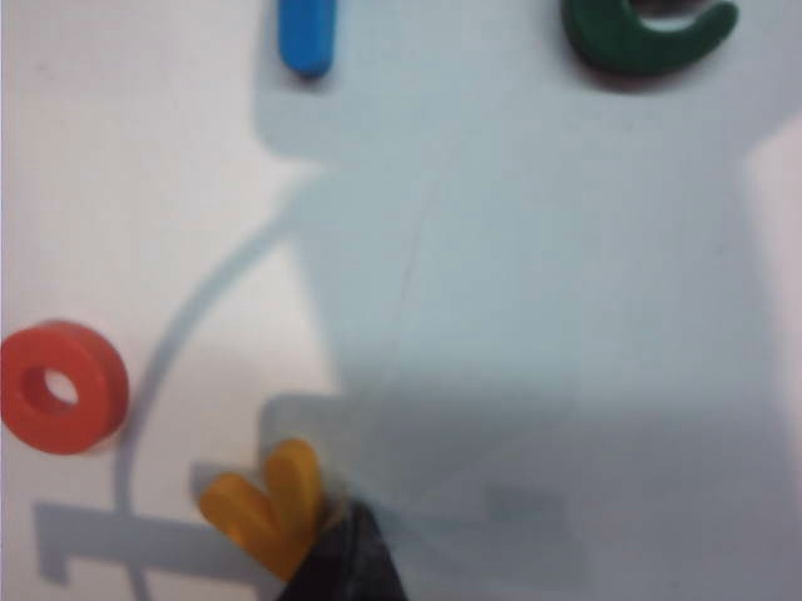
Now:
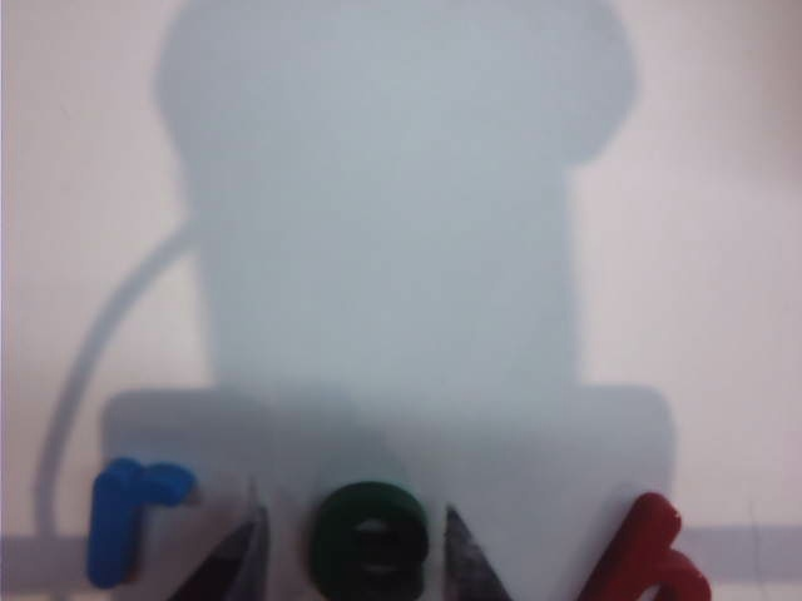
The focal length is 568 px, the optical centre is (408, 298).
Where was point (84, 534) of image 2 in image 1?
[265, 30]
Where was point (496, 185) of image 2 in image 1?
out of view
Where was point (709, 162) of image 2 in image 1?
out of view
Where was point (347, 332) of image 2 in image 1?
out of view
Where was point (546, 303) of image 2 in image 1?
out of view
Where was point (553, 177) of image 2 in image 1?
out of view
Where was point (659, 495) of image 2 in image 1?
out of view
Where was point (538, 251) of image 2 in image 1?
out of view
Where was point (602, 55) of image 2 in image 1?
out of view
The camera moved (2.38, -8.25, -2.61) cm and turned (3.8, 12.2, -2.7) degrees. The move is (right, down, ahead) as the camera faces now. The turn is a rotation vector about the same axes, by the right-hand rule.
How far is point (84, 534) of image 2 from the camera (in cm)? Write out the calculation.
In image 1: (265, 30)
Lens distortion: small
Corrected for the turn = (265, 30) rotated by (-3.8, -12.2, 2.7) degrees = (147, 47)
Disparity in y = 47 − 534 = -487 px
Pixels from centre = 47 − 298 = -251 px
Depth = (focal length × move down − pixels from centre × move ahead) / disparity = (568 × (-8.25) − (-251) × (-2.61)) / (-487) = (-4686 − 655.11) / (-487) = -5341.11 / (-487) = 11.0 cm
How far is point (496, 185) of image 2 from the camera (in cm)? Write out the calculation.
In image 1: out of view, so can't triangulate
Depth ≈ 10.5 cm
